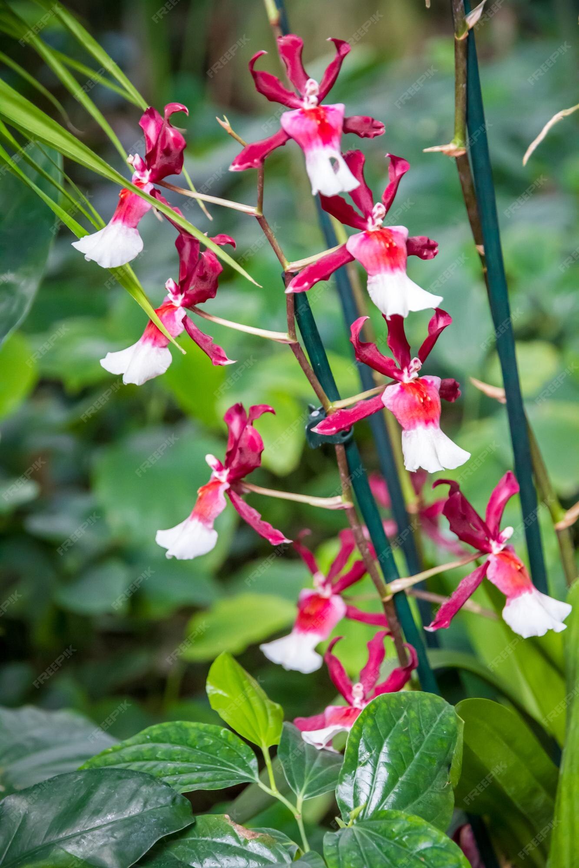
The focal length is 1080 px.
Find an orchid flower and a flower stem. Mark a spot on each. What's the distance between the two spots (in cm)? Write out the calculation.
Orchid flower: pixel (174, 315), depth ~ 42.9 cm
Flower stem: pixel (300, 497), depth ~ 44.2 cm
Gap in the image plane ~ 8.8 cm
Depth gap = 44.2 - 42.9 = 1.3 cm
Total distance = sqrt(gap in the image plane**2 + depth gap**2) = sqrt(8.8**2 + 1.3**2) = 8.9 cm
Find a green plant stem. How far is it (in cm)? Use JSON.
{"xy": [282, 798], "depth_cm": 42.3}
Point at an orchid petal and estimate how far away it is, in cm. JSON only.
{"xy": [349, 415], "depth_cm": 41.4}
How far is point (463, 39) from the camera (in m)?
0.428
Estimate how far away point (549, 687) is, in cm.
51.6
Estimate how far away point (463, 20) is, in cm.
42.5
